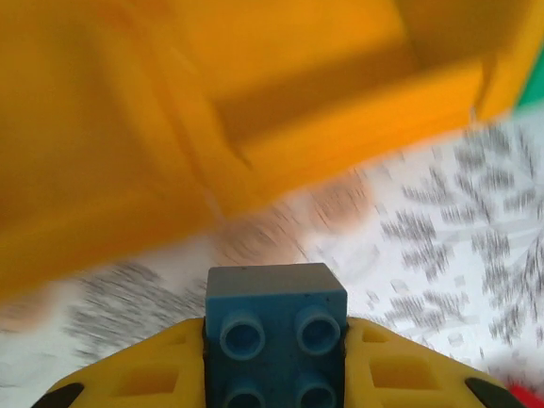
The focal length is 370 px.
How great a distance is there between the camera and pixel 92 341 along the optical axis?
0.157 meters

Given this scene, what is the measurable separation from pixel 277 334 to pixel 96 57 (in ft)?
0.470

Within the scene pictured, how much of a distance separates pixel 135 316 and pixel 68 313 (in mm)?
29

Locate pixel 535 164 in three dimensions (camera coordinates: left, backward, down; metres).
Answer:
(-0.127, -0.177, -0.019)

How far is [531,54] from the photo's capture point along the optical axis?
0.433 feet

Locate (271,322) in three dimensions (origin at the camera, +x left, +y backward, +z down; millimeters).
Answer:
(0, -81, 26)

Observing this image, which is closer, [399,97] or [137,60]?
[399,97]

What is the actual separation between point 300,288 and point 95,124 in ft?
0.403

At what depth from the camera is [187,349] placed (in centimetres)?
7.5

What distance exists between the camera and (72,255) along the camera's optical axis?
0.454 ft

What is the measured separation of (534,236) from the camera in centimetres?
17.6

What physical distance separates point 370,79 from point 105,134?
0.396 ft

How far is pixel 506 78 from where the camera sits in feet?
0.450

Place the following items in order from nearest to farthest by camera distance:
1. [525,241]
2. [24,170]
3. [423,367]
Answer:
[423,367], [24,170], [525,241]

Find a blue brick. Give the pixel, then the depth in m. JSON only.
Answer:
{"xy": [274, 341], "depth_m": 0.081}

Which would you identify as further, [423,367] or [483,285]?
[483,285]

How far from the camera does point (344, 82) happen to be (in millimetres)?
168

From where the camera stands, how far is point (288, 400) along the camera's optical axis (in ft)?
0.269
